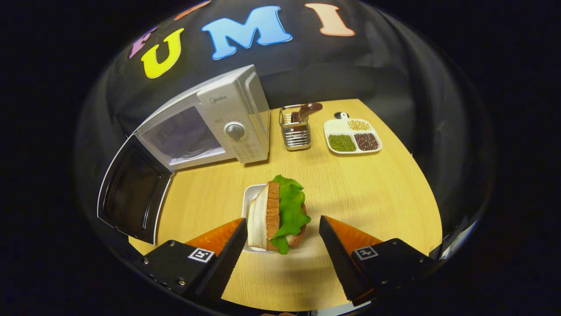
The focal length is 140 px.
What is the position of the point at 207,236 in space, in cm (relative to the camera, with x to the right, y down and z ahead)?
(-6.3, 7.4, 9.3)

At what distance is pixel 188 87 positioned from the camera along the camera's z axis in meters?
0.47

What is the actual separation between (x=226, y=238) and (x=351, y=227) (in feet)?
0.37

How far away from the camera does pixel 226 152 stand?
37.7cm

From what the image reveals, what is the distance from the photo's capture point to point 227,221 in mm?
280

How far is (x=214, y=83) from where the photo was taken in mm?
214

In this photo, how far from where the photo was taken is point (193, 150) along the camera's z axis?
1.380ft

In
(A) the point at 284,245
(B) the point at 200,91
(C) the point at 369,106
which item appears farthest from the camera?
(C) the point at 369,106

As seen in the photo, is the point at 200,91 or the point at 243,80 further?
the point at 243,80

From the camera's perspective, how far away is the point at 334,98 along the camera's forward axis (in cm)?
55.4

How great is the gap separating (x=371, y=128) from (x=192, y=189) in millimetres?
597

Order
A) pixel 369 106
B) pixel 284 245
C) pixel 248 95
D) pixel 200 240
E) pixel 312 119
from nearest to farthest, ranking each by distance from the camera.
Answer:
pixel 200 240
pixel 284 245
pixel 248 95
pixel 312 119
pixel 369 106

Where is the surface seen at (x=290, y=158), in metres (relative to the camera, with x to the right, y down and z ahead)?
(0.025, -0.007, 0.368)

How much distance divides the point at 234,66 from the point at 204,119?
0.38 metres

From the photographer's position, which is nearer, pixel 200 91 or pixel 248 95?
pixel 200 91

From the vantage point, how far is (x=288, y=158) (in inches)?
14.56

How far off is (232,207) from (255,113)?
0.841 feet

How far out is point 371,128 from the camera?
1.169 ft

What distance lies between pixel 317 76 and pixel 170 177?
756mm

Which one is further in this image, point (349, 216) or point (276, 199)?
point (349, 216)

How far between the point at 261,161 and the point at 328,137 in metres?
0.20

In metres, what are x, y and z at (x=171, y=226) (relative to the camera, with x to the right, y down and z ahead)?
(-0.337, 0.228, 0.287)

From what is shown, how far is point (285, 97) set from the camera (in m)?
0.55
